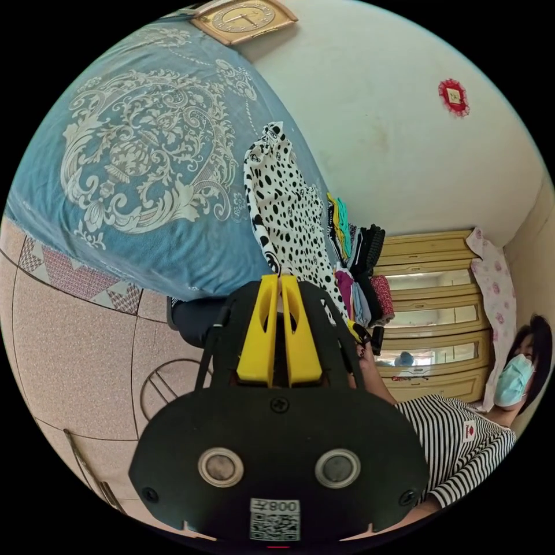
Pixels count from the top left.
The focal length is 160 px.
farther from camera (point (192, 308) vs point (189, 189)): point (192, 308)
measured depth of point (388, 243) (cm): 192
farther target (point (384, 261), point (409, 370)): point (384, 261)
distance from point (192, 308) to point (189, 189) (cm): 41
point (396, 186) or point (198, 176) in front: point (198, 176)
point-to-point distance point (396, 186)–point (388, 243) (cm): 92
